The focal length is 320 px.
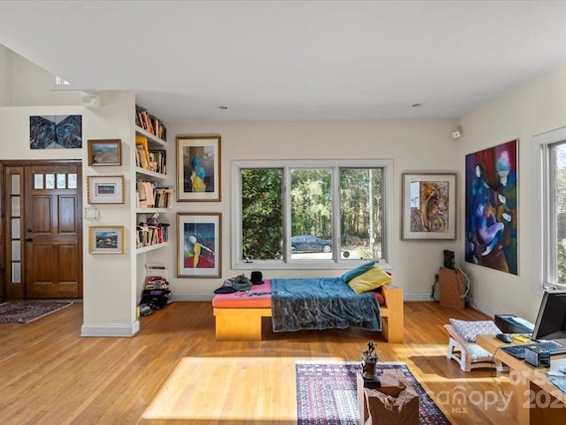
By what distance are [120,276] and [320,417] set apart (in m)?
2.56

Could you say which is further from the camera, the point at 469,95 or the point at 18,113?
the point at 18,113

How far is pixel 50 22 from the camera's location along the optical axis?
2.25m

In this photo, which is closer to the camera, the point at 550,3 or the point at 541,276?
the point at 550,3

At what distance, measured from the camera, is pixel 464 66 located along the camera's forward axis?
3.00 meters

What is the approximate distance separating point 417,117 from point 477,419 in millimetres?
3871

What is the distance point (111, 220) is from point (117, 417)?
2061 millimetres

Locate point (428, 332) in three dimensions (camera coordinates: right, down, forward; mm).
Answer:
(1622, 1345, 3576)

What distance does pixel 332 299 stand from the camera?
3.48 metres

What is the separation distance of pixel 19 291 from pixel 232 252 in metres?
3.42

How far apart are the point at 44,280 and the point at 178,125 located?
10.5ft

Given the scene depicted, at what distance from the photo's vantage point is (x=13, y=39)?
97.4 inches

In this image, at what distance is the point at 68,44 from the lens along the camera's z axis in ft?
8.35

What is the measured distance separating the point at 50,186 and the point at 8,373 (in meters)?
3.16

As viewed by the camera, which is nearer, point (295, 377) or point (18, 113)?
point (295, 377)

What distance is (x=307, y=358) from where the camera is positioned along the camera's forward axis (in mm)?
2969

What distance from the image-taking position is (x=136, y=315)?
367 cm

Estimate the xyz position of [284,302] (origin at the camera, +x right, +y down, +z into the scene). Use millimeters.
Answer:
(20, 977, 3481)

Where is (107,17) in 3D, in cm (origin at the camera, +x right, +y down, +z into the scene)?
(-120, -134, 218)

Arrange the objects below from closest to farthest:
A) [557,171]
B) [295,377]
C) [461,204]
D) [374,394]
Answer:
[374,394]
[295,377]
[557,171]
[461,204]

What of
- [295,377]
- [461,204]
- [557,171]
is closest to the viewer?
[295,377]

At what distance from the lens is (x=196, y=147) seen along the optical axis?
4.85m

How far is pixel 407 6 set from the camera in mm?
2073
